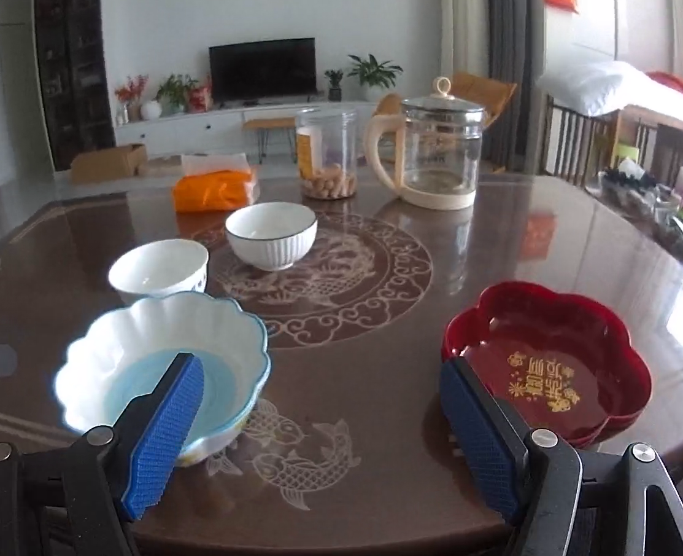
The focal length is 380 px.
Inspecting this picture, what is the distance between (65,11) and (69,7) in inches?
1.91

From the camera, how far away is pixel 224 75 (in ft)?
8.72

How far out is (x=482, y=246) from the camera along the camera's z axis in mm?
519

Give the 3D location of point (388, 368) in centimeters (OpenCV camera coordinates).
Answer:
(4.2, 8.0, 32.6)

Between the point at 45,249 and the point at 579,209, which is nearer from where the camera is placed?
the point at 45,249

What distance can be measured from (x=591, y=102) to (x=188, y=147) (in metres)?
2.86

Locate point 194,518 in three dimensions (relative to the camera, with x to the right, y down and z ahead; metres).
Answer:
(-0.093, 0.160, 0.200)

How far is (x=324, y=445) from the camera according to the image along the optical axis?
0.26 metres

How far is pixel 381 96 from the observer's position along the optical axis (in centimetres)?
279.2

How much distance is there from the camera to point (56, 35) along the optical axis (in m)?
2.12

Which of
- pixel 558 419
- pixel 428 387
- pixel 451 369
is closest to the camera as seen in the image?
pixel 451 369

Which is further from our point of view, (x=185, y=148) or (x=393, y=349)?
(x=185, y=148)

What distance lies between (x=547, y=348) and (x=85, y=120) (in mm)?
3670

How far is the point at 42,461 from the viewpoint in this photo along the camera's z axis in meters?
0.06

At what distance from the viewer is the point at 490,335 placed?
31.9cm

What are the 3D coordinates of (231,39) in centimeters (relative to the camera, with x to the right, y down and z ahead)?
(-87.0, -193.7, 254.7)

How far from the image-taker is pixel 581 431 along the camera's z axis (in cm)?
22.4

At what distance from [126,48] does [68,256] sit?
3.09 m

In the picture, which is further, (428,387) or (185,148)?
(185,148)

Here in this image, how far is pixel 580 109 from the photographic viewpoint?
1.48m

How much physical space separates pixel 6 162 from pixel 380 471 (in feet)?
16.36

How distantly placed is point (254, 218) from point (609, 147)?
2096 mm

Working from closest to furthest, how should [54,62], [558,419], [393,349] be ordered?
[558,419] → [393,349] → [54,62]
